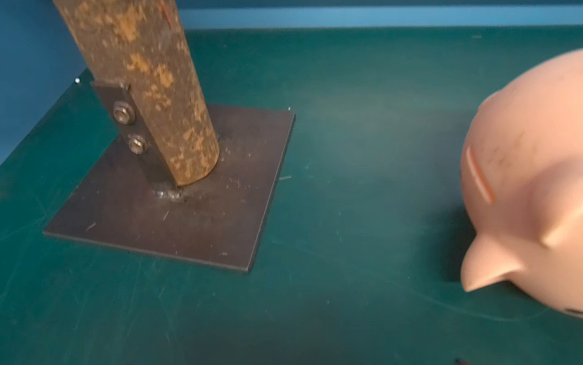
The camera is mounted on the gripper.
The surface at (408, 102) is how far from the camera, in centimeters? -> 26.0 centimeters
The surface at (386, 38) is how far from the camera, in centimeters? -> 32.0 centimeters
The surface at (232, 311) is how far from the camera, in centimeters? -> 16.4 centimeters
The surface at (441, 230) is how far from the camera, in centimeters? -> 18.5 centimeters
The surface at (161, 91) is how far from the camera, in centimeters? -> 16.7 centimeters
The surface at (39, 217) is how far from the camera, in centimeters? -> 20.9 centimeters
